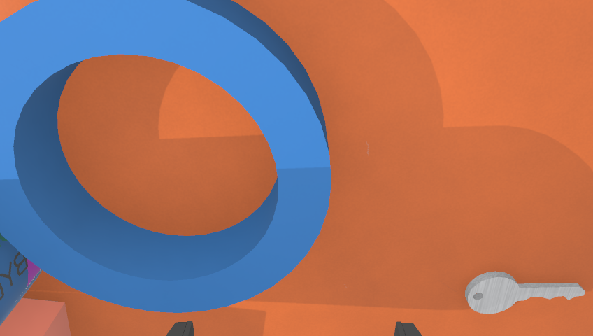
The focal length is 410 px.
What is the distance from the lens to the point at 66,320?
0.596ft

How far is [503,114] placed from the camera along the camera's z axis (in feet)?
0.445

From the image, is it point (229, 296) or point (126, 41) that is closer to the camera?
point (126, 41)

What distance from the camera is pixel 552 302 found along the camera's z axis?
17.7 cm

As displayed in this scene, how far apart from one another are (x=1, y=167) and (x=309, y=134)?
89mm

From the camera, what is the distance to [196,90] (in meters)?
0.133

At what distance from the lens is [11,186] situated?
12.2cm

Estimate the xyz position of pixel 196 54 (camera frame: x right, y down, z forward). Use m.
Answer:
(-0.025, -0.028, 0.103)

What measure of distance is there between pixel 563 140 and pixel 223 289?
0.126 meters

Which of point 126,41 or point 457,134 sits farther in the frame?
point 457,134

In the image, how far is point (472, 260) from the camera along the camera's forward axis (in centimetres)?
16.6

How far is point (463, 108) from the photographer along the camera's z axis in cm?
13.5

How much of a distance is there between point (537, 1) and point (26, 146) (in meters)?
0.155

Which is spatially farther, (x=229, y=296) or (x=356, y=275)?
(x=356, y=275)

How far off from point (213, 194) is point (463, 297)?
0.113 m

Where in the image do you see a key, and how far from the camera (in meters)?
[508, 292], 0.170 meters

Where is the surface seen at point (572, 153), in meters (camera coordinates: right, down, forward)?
(0.095, -0.005, 0.142)

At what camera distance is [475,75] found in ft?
0.425
